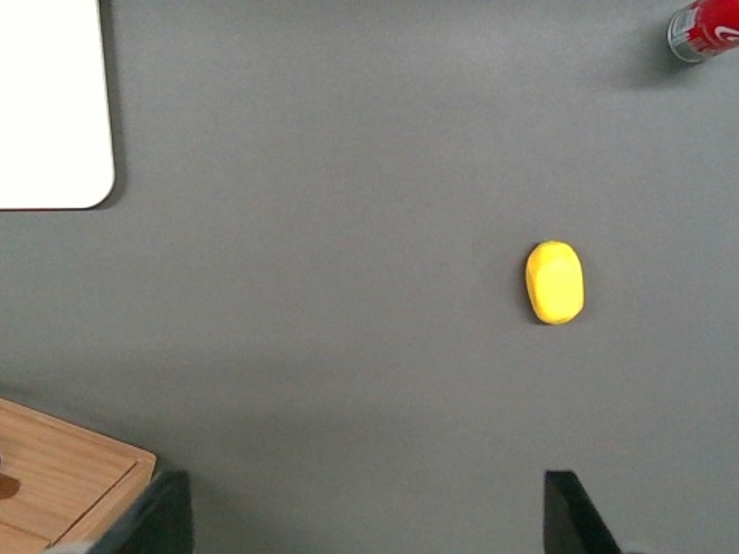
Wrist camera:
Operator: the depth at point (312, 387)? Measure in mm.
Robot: around 620 mm
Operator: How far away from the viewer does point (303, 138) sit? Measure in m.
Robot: around 0.579 m
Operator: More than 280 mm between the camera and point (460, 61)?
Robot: yes
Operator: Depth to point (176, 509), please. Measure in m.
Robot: around 0.133 m
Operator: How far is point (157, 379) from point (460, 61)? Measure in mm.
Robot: around 439 mm
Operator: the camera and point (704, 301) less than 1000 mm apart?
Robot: yes
